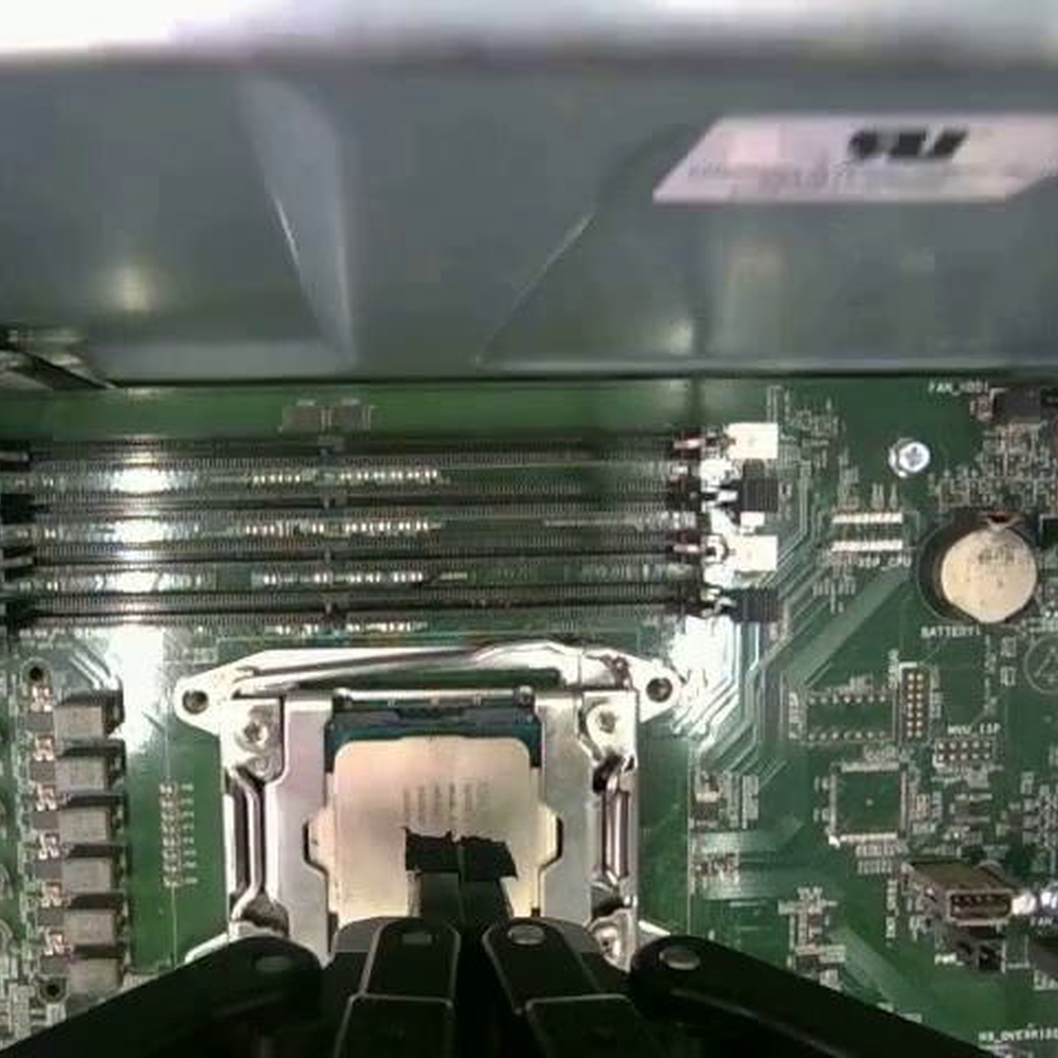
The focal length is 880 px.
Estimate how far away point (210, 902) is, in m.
0.181
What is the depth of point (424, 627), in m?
0.177
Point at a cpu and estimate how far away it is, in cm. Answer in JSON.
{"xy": [428, 805], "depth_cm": 17.3}
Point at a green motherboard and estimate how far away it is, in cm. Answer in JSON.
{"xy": [825, 728], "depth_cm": 18.4}
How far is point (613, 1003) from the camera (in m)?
0.094
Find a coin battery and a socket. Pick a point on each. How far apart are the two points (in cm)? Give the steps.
Coin battery: pixel (979, 567), depth ≈ 17.6 cm
Socket: pixel (250, 772), depth ≈ 17.7 cm
Gap in the image plane ≈ 15.4 cm
Depth gap = 17.7 − 17.6 = 0.1 cm
Total distance = √(gap in the image plane² + depth gap²) = √(15.4² + 0.1²) = 15.4 cm
